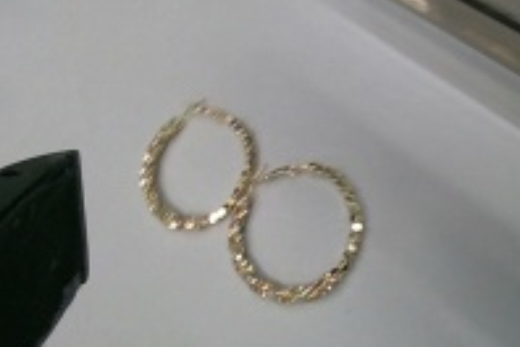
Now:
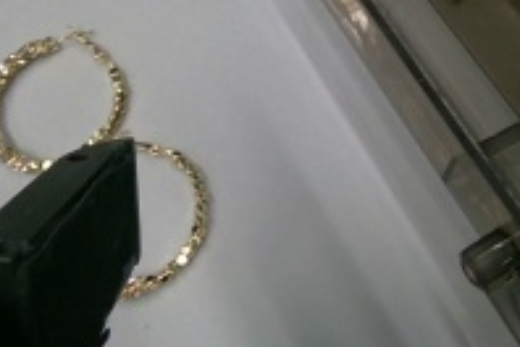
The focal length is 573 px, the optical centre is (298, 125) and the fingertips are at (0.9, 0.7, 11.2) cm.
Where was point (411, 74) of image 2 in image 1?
[478, 12]
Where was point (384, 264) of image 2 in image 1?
[519, 184]
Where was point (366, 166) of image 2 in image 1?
[472, 107]
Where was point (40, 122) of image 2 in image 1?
[192, 186]
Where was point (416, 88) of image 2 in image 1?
[487, 20]
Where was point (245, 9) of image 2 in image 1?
[316, 26]
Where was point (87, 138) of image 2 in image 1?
[235, 183]
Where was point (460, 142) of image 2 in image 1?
out of view
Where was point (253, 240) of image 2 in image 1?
[405, 207]
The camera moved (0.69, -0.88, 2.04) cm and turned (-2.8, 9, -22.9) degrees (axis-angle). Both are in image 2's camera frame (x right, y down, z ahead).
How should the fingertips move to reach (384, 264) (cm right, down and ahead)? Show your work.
Match in image 1: (519, 184)
Lens distortion: small
Without the rotation = (519, 184) rotated by (2.8, -9, 22.9) degrees = (389, 215)
Parallax in y = 215 − 264 = -49 px
Pixels from centre = 215 − 125 = 90 px
Depth = (focal length × move down − pixels from centre × move ahead) / parallax = (573 × (-0.88) − 90 × 2.04) / (-49) = (-504.24 − 183.6) / (-49) = -687.84 / (-49) = 14.0 cm
Right of the camera = (x − centre x) × depth / focal length = (384 − 298) × 14.0 / 573 = 2.1 cm
Down from the camera = (y − centre y) × depth / focal length = (264 − 125) × 14.0 / 573 = 3.4 cm
From the fingertips = (right, down, depth) − fingertips = (2.1, 3.4, 14.0) − (0.9, 0.7, 11.2) = (1.2, 2.7, 2.8) cm
Between the fingers? no
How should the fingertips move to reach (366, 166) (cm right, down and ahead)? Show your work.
Match in image 1: (472, 107)
Lens distortion: small
Without the rotation = (472, 107) rotated by (2.8, -9, 22.9) degrees = (379, 130)
Parallax in y = 130 − 166 = -36 px
Pixels from centre = 130 − 125 = 5 px
Depth = (focal length × move down − pixels from centre × move ahead) / parallax = (573 × (-0.88) − 5 × 2.04) / (-36) = (-504.24 − 10.2) / (-36) = -514.44 / (-36) = 14.3 cm
Right of the camera = (x − centre x) × depth / focal length = (366 − 298) × 14.3 / 573 = 1.7 cm
Down from the camera = (y − centre y) × depth / focal length = (166 − 125) × 14.3 / 573 = 1.0 cm
From the fingertips = (right, down, depth) − fingertips = (1.7, 1.0, 14.3) − (0.9, 0.7, 11.2) = (0.8, 0.3, 3.1) cm
Between the fingers? no
